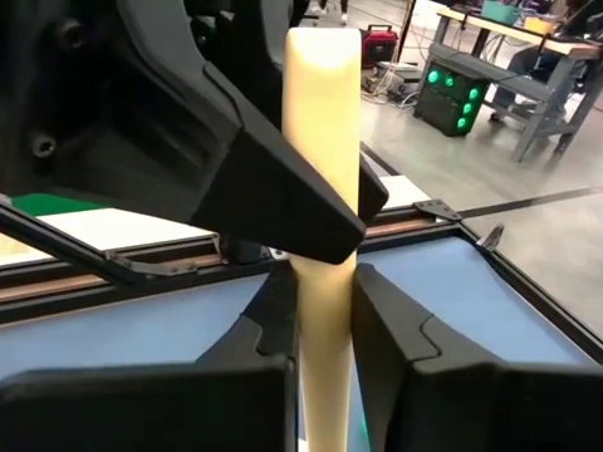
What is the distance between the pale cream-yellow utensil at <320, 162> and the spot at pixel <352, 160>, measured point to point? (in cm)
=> 0.8 centimeters
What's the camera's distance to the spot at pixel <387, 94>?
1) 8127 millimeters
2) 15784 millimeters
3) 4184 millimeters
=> 3
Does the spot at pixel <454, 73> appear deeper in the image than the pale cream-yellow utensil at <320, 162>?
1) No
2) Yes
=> 2
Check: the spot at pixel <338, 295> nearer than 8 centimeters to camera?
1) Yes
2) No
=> 2
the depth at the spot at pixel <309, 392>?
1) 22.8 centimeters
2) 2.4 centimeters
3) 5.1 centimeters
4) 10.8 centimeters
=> 4
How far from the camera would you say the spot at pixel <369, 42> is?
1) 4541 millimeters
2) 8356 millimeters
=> 1
